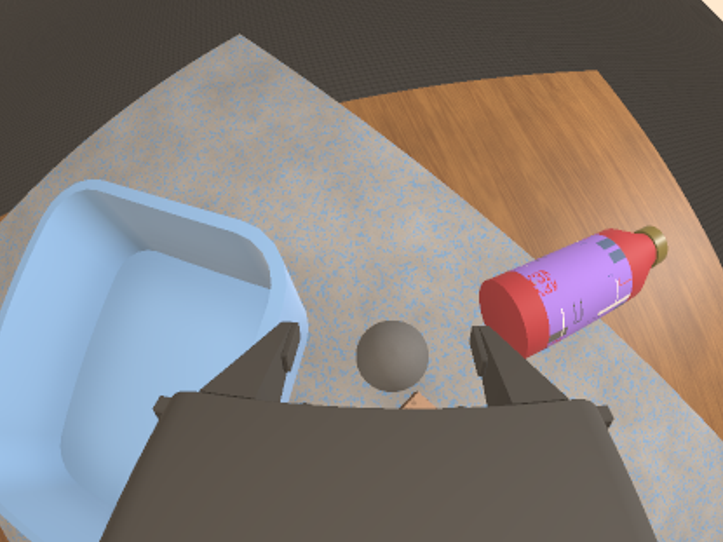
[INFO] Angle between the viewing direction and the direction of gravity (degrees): 20°
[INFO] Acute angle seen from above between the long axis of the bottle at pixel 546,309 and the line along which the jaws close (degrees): 23°
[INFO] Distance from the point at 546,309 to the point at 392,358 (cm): 8.4 cm
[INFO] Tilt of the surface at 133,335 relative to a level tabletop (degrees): 0°
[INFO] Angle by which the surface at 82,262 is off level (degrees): 90°
